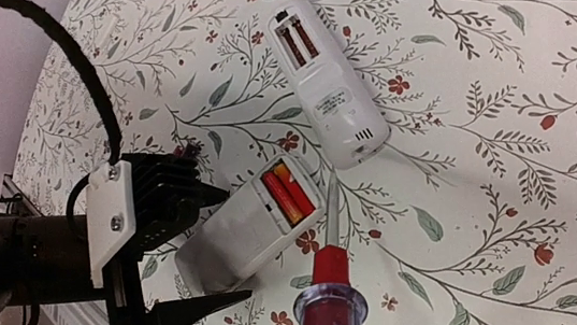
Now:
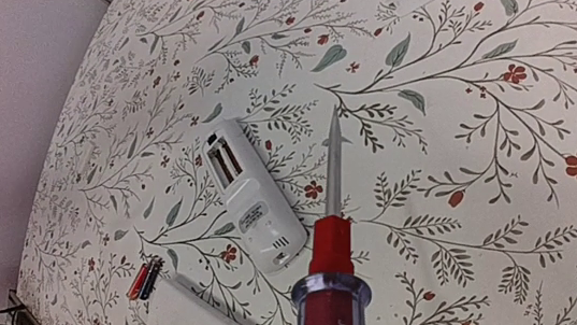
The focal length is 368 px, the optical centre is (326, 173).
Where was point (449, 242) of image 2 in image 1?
[537, 163]
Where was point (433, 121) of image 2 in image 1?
[532, 42]
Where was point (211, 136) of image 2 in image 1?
[280, 12]
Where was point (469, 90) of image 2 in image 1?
[568, 23]
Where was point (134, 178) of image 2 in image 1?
[170, 52]
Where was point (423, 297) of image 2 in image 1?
[506, 213]
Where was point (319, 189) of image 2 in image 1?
[405, 86]
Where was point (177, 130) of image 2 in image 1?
[229, 5]
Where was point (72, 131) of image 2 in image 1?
[90, 4]
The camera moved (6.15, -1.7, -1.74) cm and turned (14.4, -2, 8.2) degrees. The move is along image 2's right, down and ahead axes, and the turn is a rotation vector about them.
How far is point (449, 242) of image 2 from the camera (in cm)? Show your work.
Match in image 1: (537, 163)
Lens distortion: too large to triangulate
Depth ≈ 20.6 cm
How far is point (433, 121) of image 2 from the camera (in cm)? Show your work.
Match in image 1: (532, 42)
Lens distortion: too large to triangulate
Depth ≈ 23.6 cm
